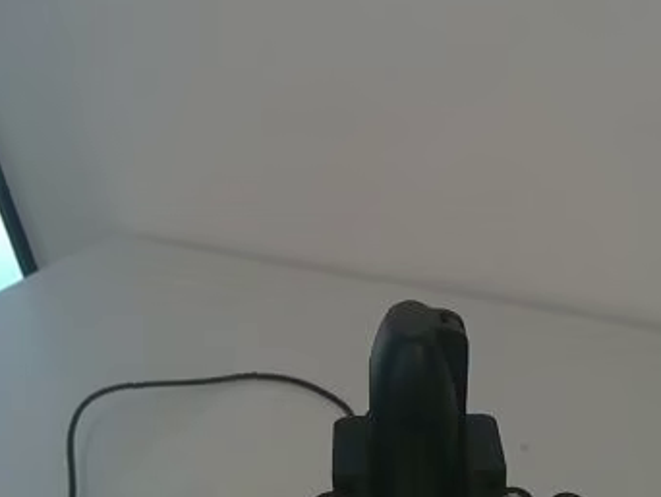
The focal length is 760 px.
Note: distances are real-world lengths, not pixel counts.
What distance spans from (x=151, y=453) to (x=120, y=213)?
422 millimetres

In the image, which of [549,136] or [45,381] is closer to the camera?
[549,136]

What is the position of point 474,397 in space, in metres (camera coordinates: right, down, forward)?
(0.109, 0.112, 0.562)

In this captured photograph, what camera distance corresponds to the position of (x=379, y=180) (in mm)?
689

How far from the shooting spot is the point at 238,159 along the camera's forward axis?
771mm

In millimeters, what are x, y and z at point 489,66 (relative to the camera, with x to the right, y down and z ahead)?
(121, -138, 576)

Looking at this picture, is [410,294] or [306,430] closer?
[306,430]

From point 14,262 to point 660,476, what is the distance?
950 mm

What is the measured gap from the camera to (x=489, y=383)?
1.874 feet

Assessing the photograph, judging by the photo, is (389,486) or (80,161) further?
(80,161)

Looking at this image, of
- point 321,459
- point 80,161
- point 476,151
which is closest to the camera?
point 321,459

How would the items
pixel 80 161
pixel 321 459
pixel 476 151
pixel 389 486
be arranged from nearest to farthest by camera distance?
pixel 389 486 → pixel 321 459 → pixel 476 151 → pixel 80 161

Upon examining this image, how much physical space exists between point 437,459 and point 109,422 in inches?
20.66

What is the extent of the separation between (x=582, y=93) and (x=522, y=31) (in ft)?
0.206

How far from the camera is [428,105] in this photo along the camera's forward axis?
62.3 centimetres

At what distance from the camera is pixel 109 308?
770 mm

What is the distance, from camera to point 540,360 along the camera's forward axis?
58.1 cm

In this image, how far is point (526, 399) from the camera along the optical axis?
54.9 centimetres

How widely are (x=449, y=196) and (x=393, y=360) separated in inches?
20.51

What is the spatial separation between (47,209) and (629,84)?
2.516 feet

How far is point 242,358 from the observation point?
65.9 centimetres

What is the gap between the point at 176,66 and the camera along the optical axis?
2.461ft

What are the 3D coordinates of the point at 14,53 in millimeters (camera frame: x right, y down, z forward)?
(-355, -219, 890)
